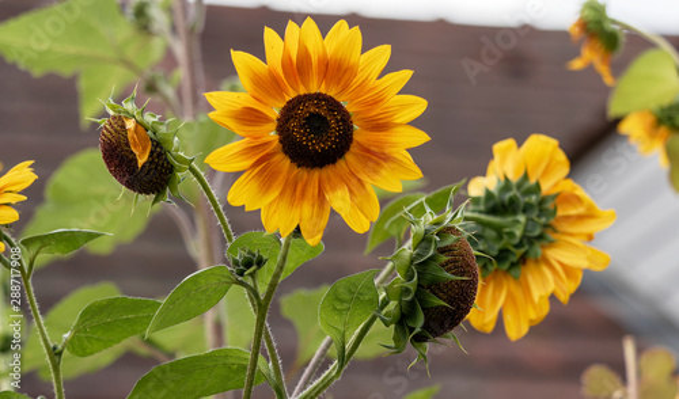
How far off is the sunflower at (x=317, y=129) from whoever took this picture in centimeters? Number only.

68.9

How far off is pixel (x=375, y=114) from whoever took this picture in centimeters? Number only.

67.9

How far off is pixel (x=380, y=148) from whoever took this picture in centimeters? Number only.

68.4

